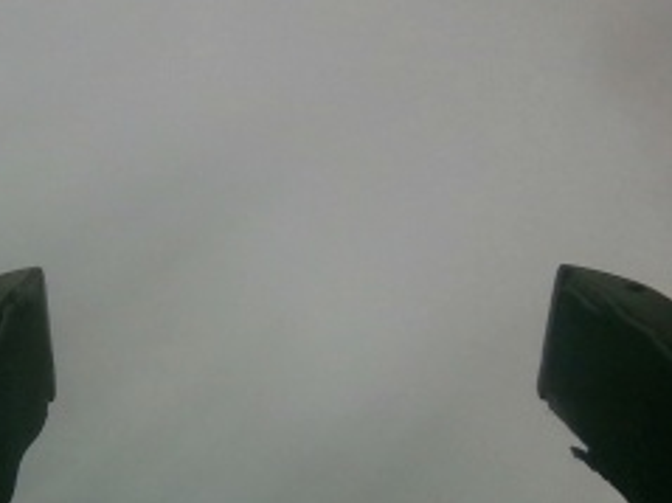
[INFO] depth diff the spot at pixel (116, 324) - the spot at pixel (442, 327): -0.044 meters.
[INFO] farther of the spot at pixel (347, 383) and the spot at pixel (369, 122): The spot at pixel (369, 122).
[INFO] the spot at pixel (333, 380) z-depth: 0.218 meters.
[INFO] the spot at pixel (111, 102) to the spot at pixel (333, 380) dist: 0.135 meters.
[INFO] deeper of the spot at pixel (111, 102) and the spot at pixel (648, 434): The spot at pixel (111, 102).
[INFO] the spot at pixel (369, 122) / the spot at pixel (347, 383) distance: 0.113 meters.
